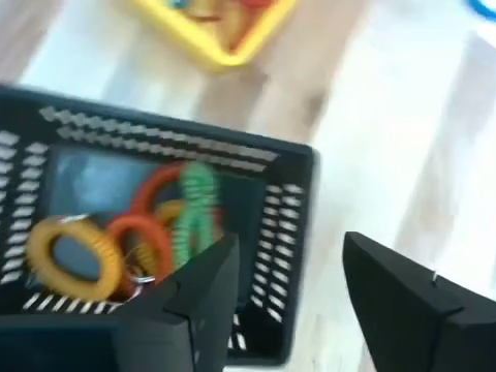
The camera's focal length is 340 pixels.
What do the fingertips have to move, sideways, up/down and forward/back, to reach the black basket at 36,128?
Options: right: 12.7 centimetres, then up: 2.7 centimetres, then forward: 7.2 centimetres | left: 12.7 centimetres, then down: 2.7 centimetres, then forward: 7.2 centimetres | left: 12.7 centimetres, then up: 2.7 centimetres, then forward: 7.2 centimetres | right: 12.7 centimetres, then down: 2.7 centimetres, then forward: 7.2 centimetres
left: 12.7 centimetres, then up: 2.7 centimetres, then forward: 7.2 centimetres

